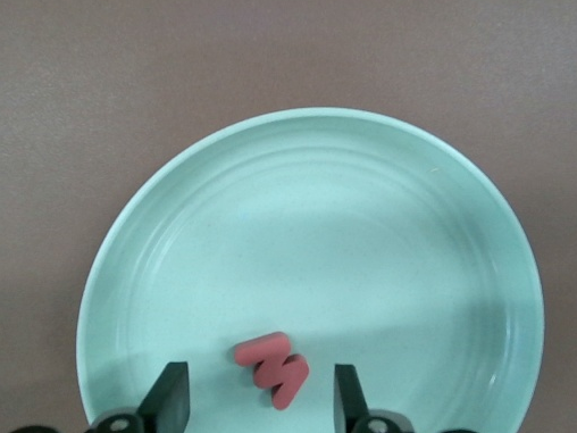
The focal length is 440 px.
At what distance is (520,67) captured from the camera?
0.207 m

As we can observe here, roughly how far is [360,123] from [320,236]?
0.175ft

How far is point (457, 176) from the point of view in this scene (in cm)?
18.5

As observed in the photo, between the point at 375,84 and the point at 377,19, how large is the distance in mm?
29

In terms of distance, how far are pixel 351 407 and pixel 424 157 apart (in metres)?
0.107

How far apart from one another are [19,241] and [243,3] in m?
0.142

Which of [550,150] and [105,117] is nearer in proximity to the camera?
[105,117]

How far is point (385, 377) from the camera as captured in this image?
0.208m

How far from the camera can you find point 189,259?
192 mm

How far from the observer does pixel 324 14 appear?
0.643ft

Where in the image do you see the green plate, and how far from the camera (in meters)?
[324,215], 0.198 meters

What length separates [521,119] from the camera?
209 millimetres

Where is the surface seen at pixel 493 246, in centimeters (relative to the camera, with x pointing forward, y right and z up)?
(19.3, 9.1, -1.3)

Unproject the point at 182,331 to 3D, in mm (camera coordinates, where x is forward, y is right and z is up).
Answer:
(194, -47, -51)

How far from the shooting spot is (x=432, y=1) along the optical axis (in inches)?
7.89

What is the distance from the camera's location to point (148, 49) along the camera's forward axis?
19.0 centimetres

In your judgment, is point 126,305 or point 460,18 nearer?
point 126,305
